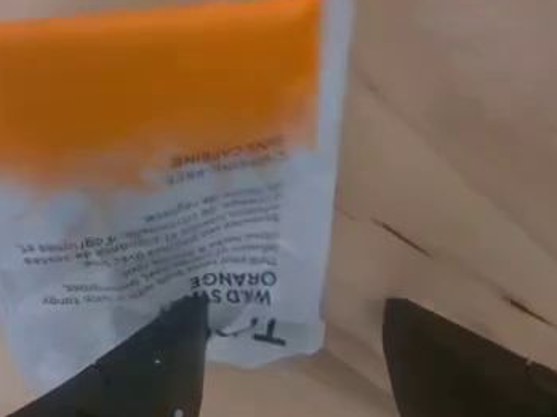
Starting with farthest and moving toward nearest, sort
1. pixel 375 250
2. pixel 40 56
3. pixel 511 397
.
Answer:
pixel 375 250
pixel 40 56
pixel 511 397

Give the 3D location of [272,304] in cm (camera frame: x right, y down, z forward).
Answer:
(-0.1, 2.1, 11.0)

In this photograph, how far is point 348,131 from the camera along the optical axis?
9.8 cm

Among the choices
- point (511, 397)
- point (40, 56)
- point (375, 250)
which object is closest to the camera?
point (511, 397)

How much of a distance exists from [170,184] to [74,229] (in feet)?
0.072

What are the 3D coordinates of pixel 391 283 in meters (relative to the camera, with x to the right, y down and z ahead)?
(0.024, 0.016, 0.110)

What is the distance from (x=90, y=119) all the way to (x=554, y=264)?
9.6cm

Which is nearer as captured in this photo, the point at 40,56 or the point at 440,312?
the point at 40,56

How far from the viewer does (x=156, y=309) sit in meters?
0.108

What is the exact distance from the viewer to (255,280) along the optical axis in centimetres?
10.7

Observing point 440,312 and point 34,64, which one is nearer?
point 34,64

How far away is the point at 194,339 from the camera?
87 millimetres

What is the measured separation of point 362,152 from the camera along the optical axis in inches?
3.92

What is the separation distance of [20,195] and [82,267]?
0.019 m

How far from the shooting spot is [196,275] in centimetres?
10.6

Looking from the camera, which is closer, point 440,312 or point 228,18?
point 228,18

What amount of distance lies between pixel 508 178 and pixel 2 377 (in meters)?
0.120

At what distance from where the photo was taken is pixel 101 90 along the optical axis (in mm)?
89

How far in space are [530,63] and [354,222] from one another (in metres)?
0.042

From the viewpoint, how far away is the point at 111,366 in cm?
7.0

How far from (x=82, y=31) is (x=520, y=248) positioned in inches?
3.65

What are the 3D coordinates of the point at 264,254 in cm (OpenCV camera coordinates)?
(-0.3, 0.9, 10.5)

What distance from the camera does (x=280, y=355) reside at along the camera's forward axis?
0.380ft
